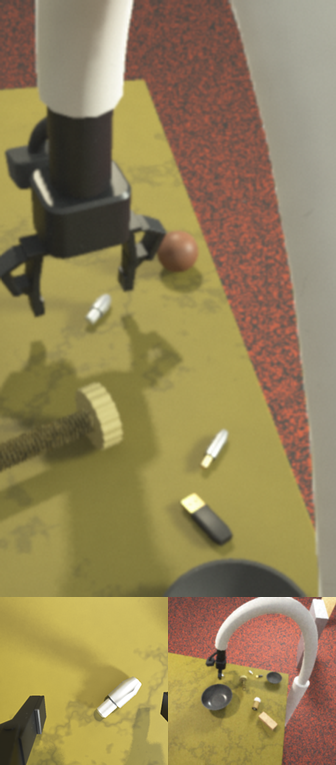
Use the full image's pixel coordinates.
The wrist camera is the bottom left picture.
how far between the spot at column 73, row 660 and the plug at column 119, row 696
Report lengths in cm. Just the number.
4.2
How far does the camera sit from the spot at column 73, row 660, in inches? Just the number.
5.0
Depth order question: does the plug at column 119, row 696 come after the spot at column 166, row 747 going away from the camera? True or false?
false
